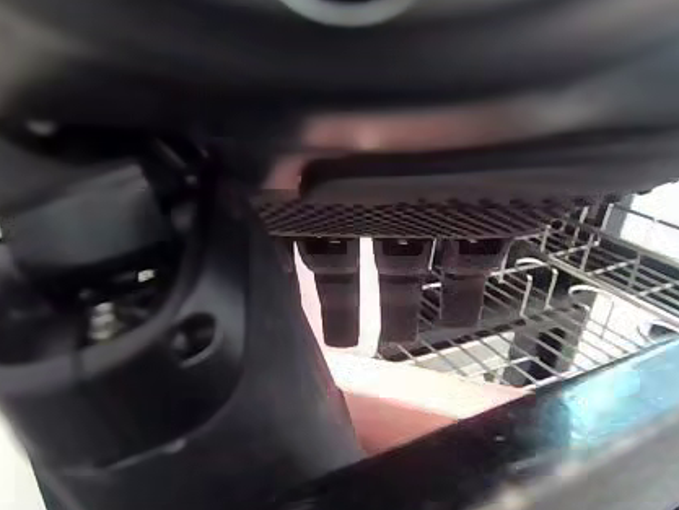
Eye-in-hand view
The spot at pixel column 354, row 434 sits 7.9 centimeters from the camera.
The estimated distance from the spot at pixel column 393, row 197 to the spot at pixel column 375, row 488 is 3.9 centimeters.
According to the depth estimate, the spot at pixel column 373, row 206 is 7.7 centimeters from the camera.
